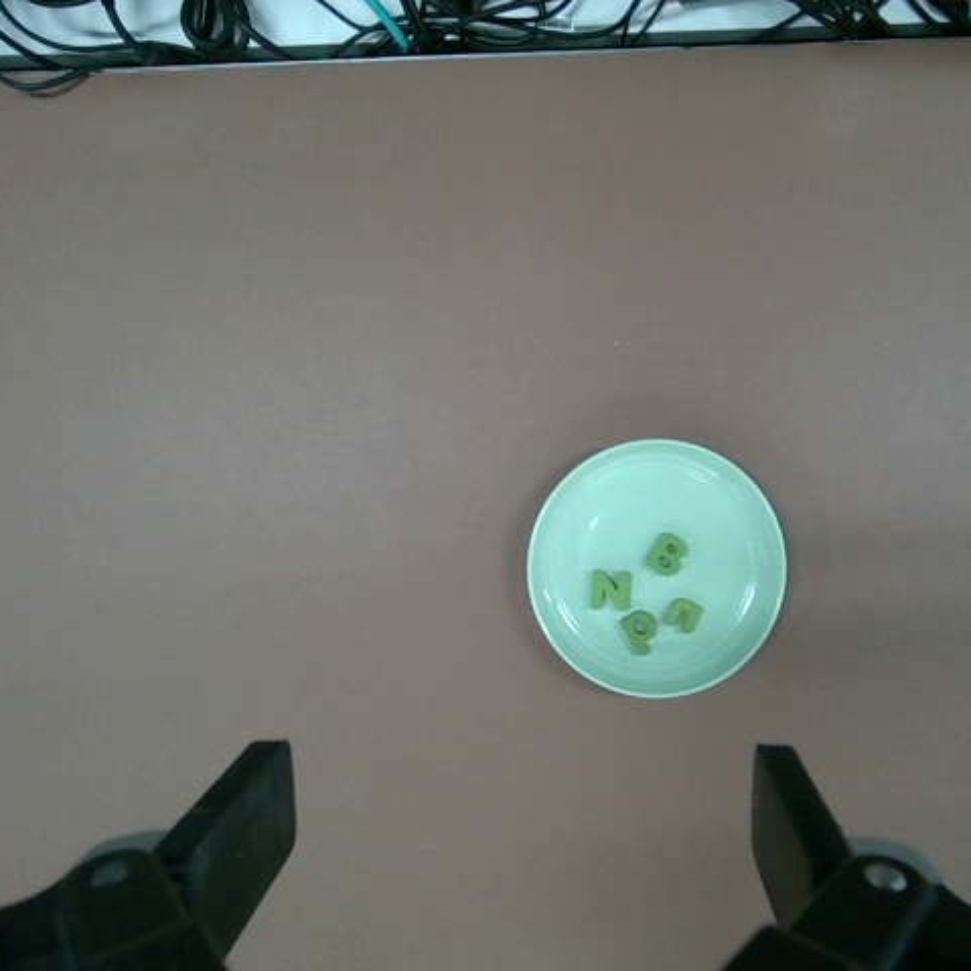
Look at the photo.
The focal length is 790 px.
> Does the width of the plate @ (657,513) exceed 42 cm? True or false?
false
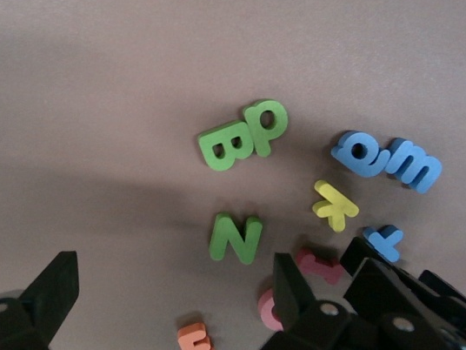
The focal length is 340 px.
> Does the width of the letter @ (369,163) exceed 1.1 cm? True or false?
true
